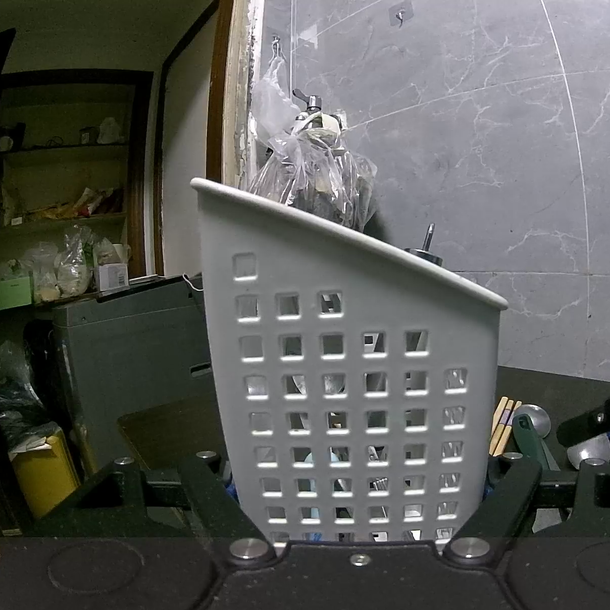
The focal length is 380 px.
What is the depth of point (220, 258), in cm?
8.5
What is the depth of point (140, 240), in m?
1.58
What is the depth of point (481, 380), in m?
0.09
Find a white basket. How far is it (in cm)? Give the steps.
Location: (350, 383)
Edges: (211, 359), (495, 364)
Size in the image = √((495 − 211)² + (364 − 359)²) = 284 px
True size ≈ 7.3 cm
Distance = focal length × true size ÷ size in the image = 380 × 7.3 ÷ 284 = 9.8 cm
